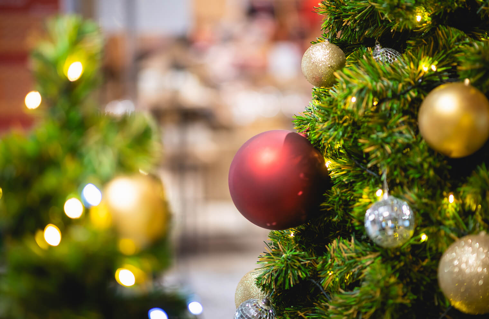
Width across the mirrored disco ball ornament at (390, 222), please.
1) 103 millimeters
2) 12 millimeters
3) 25 millimeters
4) 51 millimeters
Answer:
4
The mirrored disco ball ornament at (390, 222) to the red ornament ball at (278, 179), how far?
1) 82 millimeters
2) 140 millimeters
Answer:
2
how wide the red ornament ball at (278, 179) is?
1) 117 millimeters
2) 70 millimeters
Answer:
1
From the camera, how far is the red ornament ball at (278, 179)?
1) 1420 millimeters
2) 325 millimeters
3) 680 millimeters
Answer:
3
